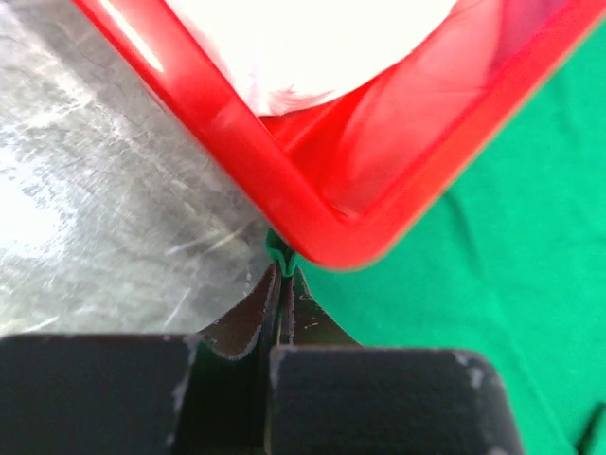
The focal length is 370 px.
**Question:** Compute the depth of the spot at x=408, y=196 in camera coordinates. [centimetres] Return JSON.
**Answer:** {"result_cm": 10.7}

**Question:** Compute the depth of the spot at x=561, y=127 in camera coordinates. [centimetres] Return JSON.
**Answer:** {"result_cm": 24.4}

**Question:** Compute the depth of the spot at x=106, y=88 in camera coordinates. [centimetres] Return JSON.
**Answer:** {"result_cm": 13.6}

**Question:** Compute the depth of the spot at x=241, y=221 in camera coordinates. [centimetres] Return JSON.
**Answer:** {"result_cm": 17.0}

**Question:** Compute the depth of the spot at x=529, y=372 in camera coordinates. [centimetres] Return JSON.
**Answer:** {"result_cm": 28.2}

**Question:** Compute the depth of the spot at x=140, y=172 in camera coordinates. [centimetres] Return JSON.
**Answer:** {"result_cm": 14.7}

